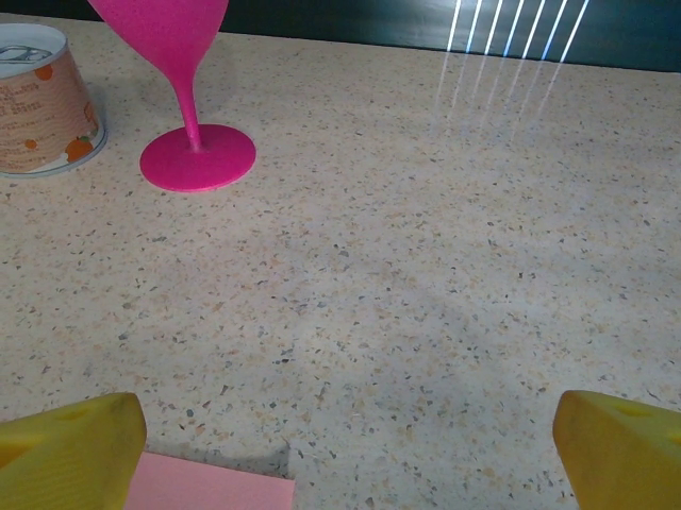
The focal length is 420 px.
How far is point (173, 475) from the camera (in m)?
0.151
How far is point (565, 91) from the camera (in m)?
0.367
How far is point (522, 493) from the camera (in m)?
0.152
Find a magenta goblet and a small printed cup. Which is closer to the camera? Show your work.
Magenta goblet: pixel (197, 159), depth ≈ 26.8 cm
Small printed cup: pixel (43, 101), depth ≈ 23.3 cm
Comparison: 23.3 < 26.8
Closer: small printed cup
